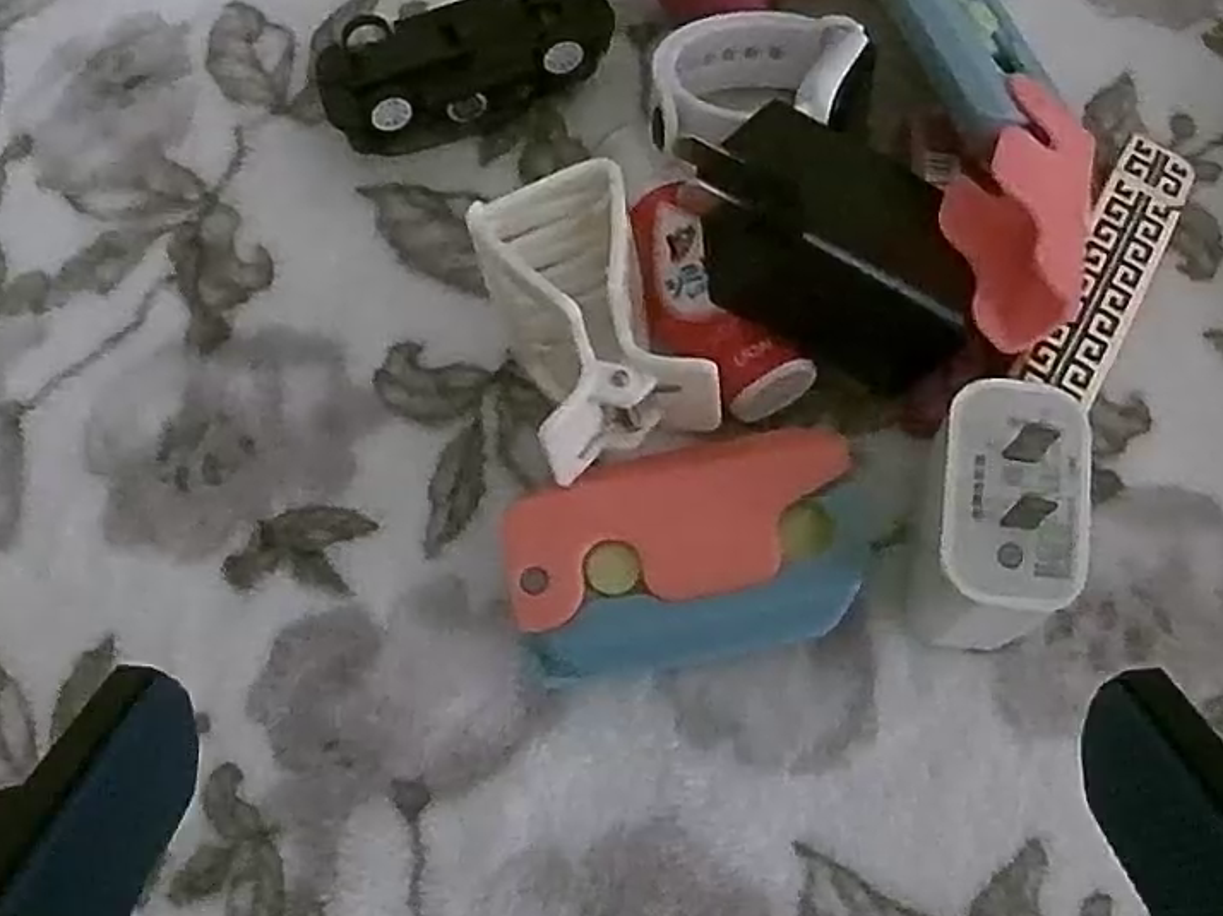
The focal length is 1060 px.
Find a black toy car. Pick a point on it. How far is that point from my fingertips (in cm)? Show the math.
Where the fingertips would meet: pixel (631, 649), depth ≈ 13.1 cm
Black toy car: pixel (461, 67), depth ≈ 24.7 cm
Forward = object depth - fingertip depth = 24.7 - 13.1 = 11.6 cm
Right of the fingertips ≈ -4.2 cm
Down from the fingertips ≈ -11.0 cm
Straight-line distance = √(forward² + right² + down²) = √(11.6² + (-4.2)² + (-11.0)²) = 16.5 cm
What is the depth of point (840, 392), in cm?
23.0
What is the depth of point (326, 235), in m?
0.258
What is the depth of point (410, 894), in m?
0.194
